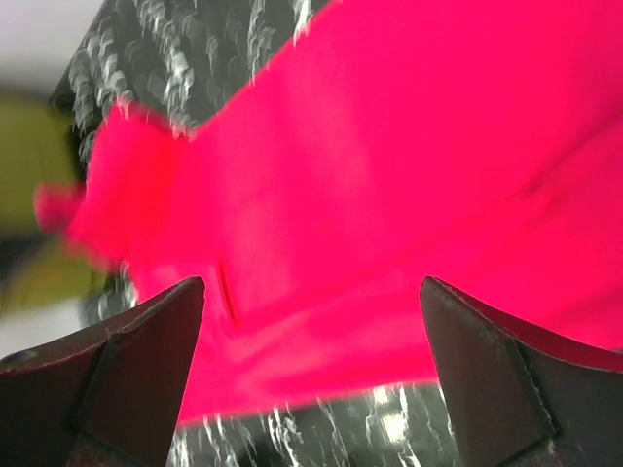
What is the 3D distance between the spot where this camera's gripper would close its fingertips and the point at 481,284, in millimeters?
169

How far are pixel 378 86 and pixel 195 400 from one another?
46.6 cm

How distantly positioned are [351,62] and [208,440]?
51.6cm

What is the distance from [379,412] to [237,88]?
34.8 cm

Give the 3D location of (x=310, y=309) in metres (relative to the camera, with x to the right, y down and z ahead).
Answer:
(-0.005, 0.070, 0.371)

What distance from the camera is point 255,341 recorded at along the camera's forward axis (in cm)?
42.7

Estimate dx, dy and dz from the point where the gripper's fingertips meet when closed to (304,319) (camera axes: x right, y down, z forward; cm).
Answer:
(-0.9, 6.2, 22.8)

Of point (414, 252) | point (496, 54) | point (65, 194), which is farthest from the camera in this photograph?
point (65, 194)

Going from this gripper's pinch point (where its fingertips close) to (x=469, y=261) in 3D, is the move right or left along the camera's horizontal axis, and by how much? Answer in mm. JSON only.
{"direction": "right", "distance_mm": 112}

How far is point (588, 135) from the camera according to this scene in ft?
0.718

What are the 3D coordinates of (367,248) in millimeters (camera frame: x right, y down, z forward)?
(44, 9, 323)

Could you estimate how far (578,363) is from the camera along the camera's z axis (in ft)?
0.223

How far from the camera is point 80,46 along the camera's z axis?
1.982 ft

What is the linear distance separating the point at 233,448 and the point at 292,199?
1.152ft

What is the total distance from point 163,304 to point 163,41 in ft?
1.515

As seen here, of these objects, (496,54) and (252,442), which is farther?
(252,442)

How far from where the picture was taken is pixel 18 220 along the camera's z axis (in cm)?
55.3

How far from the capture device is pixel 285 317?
393 millimetres

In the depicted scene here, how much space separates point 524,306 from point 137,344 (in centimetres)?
24.4

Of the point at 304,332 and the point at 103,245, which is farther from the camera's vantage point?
the point at 103,245

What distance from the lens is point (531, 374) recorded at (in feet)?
0.245

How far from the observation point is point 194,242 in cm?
47.8

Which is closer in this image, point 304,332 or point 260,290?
point 304,332

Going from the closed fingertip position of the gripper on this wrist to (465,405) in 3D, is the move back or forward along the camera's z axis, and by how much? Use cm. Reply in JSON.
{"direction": "back", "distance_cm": 4.2}

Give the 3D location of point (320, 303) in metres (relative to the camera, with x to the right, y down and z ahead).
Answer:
(0.005, 0.062, 0.363)

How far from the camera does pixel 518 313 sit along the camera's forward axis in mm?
256

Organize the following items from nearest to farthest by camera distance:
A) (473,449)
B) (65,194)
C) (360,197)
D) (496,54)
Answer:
(473,449) < (496,54) < (360,197) < (65,194)
